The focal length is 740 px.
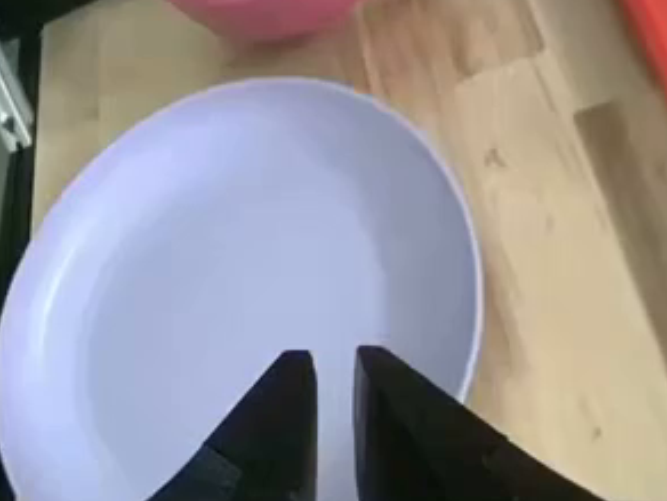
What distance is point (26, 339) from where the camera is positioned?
1.225ft

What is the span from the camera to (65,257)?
39.3 centimetres

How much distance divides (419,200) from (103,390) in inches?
7.54

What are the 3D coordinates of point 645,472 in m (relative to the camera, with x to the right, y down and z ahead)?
(0.113, 0.081, 0.283)

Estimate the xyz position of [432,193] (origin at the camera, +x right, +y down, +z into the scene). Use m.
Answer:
(0.042, -0.025, 0.327)

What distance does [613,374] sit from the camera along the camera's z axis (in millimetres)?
300

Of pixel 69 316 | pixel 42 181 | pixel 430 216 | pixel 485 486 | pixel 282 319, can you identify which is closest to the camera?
pixel 485 486

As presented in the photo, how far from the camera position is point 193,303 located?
1.255 feet

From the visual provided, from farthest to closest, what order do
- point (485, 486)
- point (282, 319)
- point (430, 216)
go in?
point (282, 319) > point (430, 216) > point (485, 486)

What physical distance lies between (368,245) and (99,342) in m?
0.16

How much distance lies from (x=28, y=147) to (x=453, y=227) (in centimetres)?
31.2

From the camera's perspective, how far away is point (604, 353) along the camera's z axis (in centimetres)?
30.5

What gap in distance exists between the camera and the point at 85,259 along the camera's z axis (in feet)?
1.31

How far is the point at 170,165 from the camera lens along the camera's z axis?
0.40m

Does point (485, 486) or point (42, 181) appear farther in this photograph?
point (42, 181)

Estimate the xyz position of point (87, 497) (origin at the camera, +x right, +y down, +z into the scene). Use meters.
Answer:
(-0.116, 0.116, 0.337)

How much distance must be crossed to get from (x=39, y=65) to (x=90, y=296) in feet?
0.69

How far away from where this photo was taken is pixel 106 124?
0.46m

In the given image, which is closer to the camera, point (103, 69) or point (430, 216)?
point (430, 216)

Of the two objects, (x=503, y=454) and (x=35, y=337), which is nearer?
(x=503, y=454)

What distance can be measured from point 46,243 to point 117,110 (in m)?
0.12

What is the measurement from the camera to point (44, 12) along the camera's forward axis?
0.52 meters

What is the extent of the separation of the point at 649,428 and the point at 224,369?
0.19m
